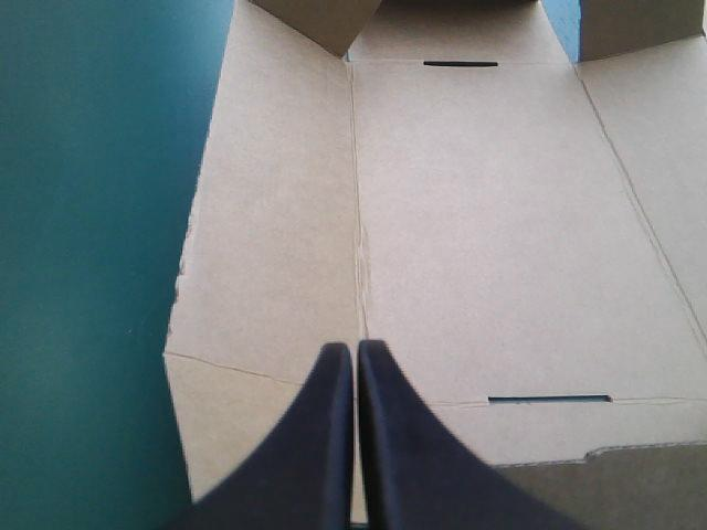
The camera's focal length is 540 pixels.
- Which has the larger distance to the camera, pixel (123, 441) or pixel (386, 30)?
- Pixel (386, 30), I'd say.
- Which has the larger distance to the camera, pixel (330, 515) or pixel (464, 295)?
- Pixel (464, 295), I'd say.
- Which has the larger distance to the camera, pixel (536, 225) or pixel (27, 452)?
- Pixel (536, 225), I'd say.
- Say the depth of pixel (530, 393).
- I'd say 0.289 metres.
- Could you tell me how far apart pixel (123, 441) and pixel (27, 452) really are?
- I'd say 0.043 metres.
